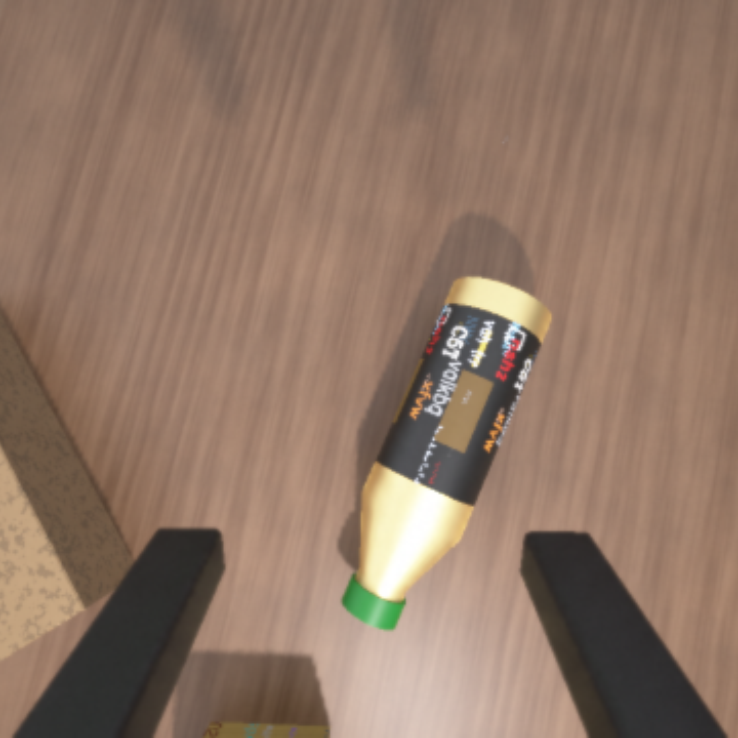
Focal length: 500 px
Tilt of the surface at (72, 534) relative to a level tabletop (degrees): 90°
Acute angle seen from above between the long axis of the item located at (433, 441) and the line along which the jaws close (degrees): 66°
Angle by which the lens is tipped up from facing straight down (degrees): 6°
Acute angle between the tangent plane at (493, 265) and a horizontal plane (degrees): 0°
